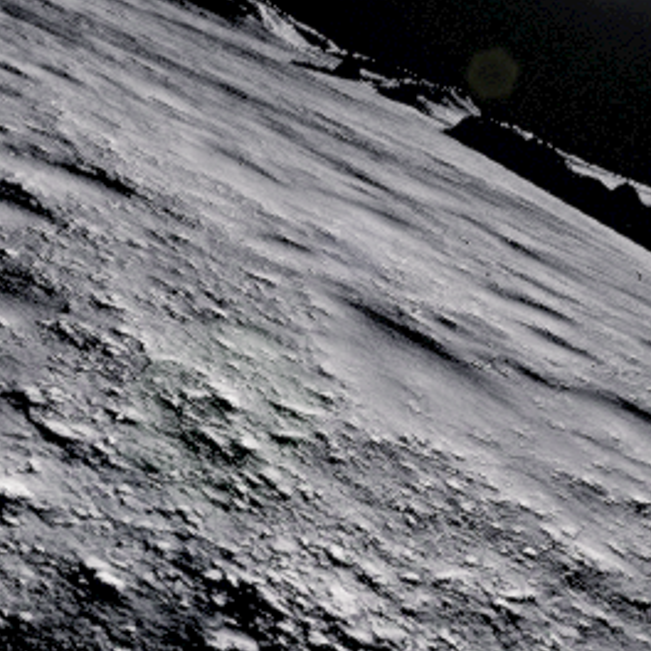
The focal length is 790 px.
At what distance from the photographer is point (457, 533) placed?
2.96 m

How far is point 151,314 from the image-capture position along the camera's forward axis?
3698 millimetres

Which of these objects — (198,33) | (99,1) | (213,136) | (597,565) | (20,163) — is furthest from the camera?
(198,33)

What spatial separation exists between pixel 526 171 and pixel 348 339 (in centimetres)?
3429

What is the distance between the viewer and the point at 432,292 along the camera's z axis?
6.24 m

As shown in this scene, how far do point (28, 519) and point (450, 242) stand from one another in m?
6.92

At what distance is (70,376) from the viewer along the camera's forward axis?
294 cm

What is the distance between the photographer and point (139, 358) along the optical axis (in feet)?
10.7

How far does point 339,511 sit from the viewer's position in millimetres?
2805

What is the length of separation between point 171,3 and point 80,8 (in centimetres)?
2398

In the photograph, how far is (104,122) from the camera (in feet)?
24.0

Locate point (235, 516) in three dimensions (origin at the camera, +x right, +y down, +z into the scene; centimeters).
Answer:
(-24, 53, 256)

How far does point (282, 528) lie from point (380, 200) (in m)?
7.33

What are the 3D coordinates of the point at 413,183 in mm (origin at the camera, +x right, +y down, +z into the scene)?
(1436, -2324, 12576)

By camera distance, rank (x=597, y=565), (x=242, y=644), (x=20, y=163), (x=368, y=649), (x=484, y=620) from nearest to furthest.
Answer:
(x=242, y=644)
(x=368, y=649)
(x=484, y=620)
(x=597, y=565)
(x=20, y=163)

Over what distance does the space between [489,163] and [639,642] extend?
1004 inches

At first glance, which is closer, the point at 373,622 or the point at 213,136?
the point at 373,622

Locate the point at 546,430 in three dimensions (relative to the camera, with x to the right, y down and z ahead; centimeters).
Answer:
(120, 53, 432)

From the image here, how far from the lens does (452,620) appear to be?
250cm

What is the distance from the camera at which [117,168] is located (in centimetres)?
588

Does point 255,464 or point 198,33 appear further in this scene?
point 198,33

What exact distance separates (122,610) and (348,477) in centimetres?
111

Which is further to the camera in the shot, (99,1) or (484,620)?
(99,1)
